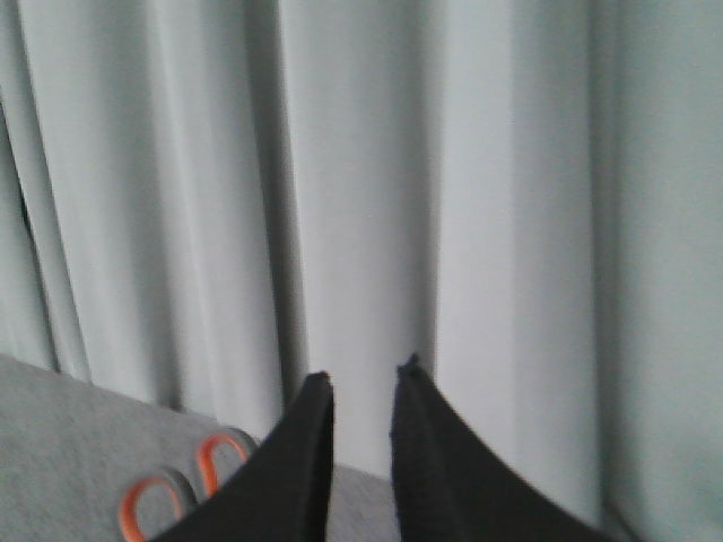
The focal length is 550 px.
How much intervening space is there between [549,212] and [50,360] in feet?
2.062

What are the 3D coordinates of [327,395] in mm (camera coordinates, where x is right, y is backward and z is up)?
(-7, -98, -24)

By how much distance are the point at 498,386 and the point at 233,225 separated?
25.3cm

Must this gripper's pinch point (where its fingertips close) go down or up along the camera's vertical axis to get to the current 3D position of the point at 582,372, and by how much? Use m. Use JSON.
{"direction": "down", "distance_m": 0.046}

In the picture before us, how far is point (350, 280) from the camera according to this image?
0.445 m

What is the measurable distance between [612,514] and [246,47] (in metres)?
0.467

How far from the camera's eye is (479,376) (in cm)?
41.3

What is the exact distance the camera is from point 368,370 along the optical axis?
1.534 ft

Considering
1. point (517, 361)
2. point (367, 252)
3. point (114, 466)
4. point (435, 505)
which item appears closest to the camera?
point (435, 505)

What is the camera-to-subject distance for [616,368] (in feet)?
1.309

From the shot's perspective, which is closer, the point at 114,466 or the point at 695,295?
the point at 695,295

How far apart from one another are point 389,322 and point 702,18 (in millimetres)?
290

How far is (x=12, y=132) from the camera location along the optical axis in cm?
58.2

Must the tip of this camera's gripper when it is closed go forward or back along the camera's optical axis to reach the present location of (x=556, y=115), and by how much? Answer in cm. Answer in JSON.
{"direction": "forward", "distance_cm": 22.0}

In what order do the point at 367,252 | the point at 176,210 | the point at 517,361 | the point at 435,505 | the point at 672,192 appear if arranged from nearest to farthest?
the point at 435,505
the point at 672,192
the point at 517,361
the point at 367,252
the point at 176,210

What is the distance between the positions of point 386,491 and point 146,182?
1.233 feet

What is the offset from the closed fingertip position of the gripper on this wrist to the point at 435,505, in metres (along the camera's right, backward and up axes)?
(0.008, 0.050, 0.002)

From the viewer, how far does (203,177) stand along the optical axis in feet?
1.514

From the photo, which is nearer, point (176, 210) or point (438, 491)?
point (438, 491)

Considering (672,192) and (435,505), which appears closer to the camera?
(435,505)

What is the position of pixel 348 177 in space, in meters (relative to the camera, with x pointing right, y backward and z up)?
(-0.013, -0.420, 0.062)

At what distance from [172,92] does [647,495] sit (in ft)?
1.585

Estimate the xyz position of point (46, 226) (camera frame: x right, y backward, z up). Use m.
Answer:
(-0.345, -0.604, 0.036)

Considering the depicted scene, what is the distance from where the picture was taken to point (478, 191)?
1.217ft

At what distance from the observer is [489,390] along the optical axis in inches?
16.14

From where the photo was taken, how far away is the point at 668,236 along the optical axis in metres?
0.360

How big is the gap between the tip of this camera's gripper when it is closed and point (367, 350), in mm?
348
